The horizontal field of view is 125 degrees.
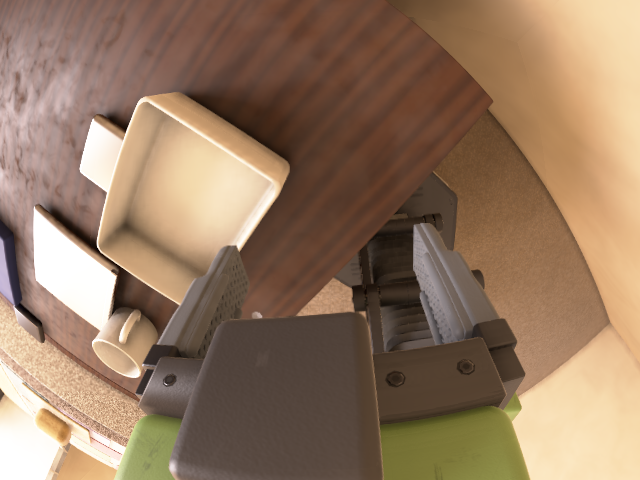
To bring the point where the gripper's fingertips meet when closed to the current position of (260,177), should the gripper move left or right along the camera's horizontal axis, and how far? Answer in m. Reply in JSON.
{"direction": "left", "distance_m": 0.060}

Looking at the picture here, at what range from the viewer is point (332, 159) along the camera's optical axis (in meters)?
0.264

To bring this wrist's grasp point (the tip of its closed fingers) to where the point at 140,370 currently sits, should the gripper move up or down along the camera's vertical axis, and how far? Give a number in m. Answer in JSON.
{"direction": "down", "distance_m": 0.180}

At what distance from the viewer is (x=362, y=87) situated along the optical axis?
9.02 inches

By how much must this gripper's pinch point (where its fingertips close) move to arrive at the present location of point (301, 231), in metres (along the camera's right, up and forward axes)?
(-0.023, 0.018, 0.145)

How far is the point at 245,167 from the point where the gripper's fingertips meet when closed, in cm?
15.2

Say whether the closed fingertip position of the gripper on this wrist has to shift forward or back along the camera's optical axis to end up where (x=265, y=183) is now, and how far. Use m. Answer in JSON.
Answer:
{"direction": "forward", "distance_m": 0.115}

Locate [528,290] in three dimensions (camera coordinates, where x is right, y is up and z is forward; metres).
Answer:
(1.237, -0.300, 1.410)

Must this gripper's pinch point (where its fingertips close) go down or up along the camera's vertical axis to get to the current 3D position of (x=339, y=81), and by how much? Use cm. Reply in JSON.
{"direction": "up", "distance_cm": 14.6}

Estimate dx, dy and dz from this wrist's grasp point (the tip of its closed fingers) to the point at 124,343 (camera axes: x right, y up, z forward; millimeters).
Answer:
(-275, -135, 167)

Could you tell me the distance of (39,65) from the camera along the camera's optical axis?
194 millimetres

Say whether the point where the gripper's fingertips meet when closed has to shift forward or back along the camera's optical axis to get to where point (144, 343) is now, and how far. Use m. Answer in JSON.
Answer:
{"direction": "forward", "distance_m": 0.200}

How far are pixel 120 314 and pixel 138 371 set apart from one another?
91mm

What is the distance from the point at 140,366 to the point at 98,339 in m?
0.073

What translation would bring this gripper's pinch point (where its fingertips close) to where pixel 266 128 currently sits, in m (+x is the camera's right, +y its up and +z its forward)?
(-0.052, 0.111, 0.092)

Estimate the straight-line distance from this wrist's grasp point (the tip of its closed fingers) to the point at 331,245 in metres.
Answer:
0.153

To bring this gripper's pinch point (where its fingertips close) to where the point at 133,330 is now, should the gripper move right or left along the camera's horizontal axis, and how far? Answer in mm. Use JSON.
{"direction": "left", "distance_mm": 274}

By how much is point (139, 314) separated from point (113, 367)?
0.123 meters

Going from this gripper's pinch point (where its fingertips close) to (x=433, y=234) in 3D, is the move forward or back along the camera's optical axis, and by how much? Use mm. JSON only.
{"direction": "back", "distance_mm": 25}

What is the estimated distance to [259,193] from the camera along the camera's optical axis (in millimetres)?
279
